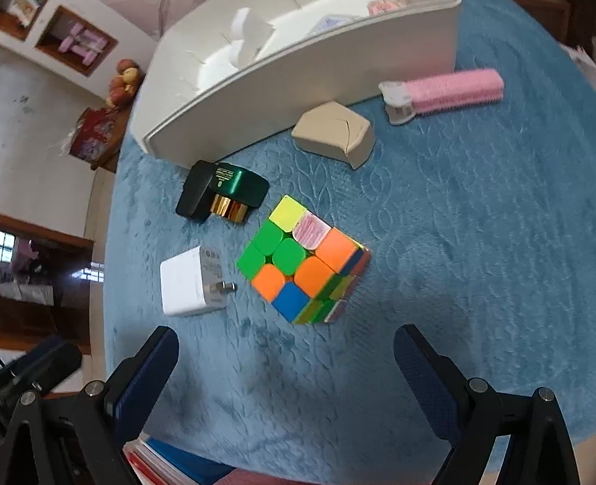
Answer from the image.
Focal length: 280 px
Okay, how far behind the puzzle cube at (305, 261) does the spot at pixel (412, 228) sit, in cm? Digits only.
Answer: 2.7
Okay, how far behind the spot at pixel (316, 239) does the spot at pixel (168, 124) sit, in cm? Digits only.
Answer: 5.1
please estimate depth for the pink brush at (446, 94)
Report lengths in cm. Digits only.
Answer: 16.4
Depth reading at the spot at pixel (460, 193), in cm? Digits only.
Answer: 16.6
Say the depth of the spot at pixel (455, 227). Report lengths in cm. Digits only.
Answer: 16.4
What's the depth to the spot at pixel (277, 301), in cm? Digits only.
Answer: 15.3
